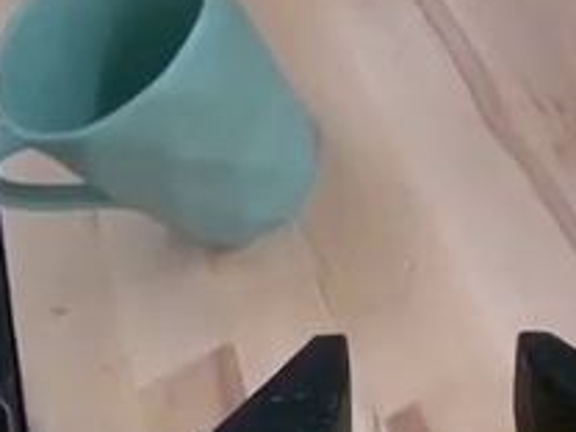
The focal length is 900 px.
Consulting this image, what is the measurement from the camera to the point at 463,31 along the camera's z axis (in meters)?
0.357

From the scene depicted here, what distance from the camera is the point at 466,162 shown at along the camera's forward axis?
0.329 metres

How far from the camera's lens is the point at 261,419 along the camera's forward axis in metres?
0.080

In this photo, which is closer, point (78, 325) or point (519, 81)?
point (519, 81)

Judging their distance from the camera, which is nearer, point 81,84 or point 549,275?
point 549,275

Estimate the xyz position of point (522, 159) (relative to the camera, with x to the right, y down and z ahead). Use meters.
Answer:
(0.084, -0.020, 0.318)

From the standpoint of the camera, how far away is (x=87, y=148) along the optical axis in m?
0.288

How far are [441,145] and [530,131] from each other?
0.111 ft

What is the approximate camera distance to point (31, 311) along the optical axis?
399 mm

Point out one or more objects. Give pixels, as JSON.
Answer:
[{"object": "green mug", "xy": [145, 92]}]

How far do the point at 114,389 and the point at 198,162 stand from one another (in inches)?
4.19

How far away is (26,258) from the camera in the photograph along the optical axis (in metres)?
0.417

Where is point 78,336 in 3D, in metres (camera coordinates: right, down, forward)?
(-0.086, 0.050, 0.379)

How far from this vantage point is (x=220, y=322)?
0.348m

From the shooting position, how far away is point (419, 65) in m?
0.361

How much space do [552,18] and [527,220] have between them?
3.43 inches

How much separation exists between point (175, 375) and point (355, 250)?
3.30 inches

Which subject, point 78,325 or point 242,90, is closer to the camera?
point 242,90
